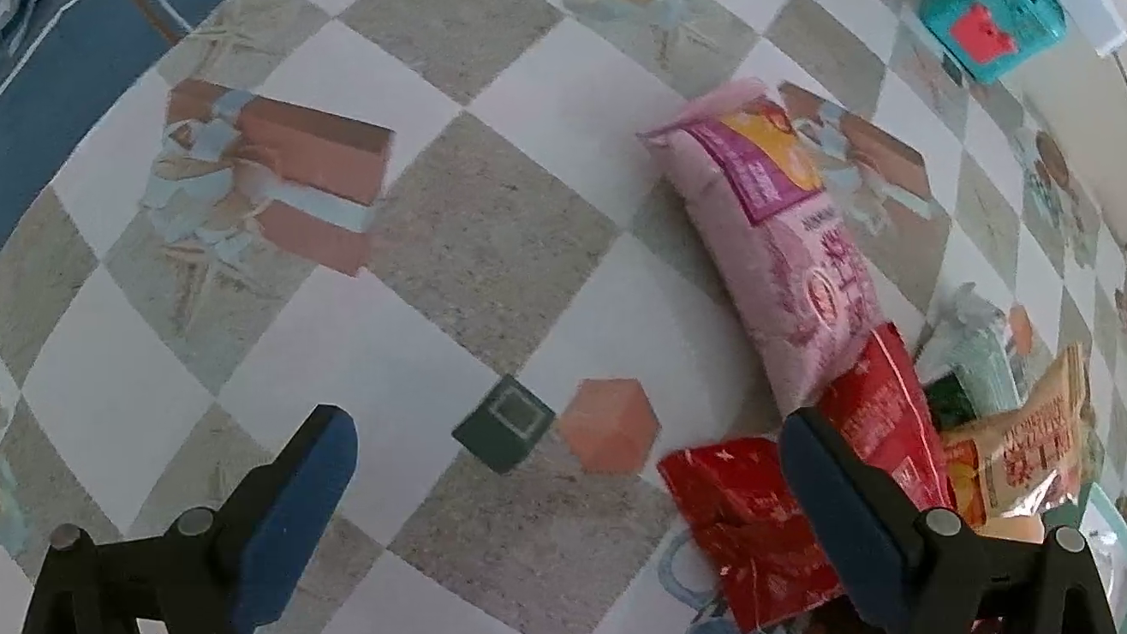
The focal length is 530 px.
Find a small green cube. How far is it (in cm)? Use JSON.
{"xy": [503, 420], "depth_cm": 14.5}
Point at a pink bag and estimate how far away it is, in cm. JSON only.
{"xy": [781, 223], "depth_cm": 14.2}
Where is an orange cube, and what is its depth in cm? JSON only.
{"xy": [610, 424], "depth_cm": 15.1}
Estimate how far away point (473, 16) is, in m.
0.18
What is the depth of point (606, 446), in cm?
14.9
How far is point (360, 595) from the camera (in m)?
0.12
